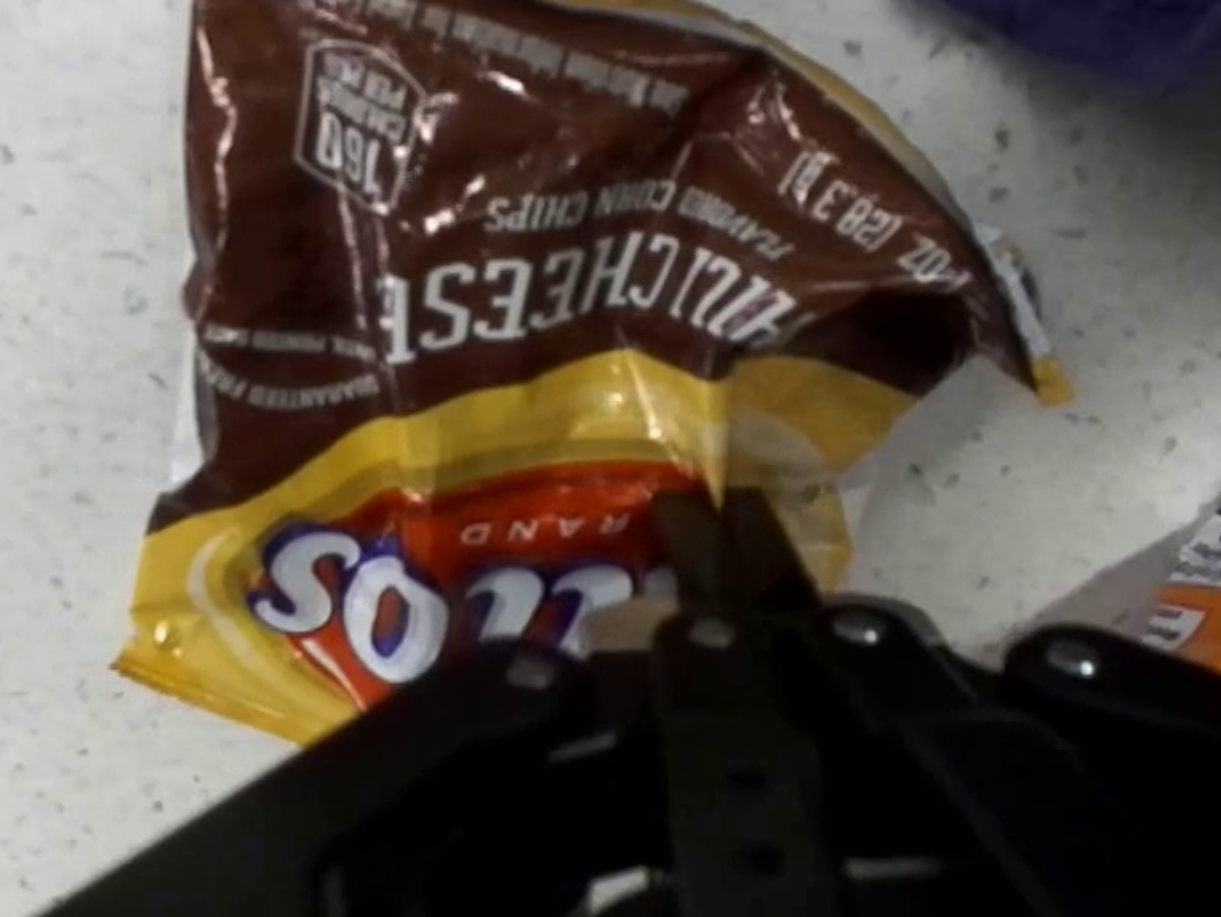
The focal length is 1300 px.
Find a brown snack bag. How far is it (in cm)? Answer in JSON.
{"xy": [595, 278], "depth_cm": 15.7}
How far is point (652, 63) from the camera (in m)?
0.15
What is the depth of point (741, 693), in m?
0.12
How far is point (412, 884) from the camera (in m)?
0.11
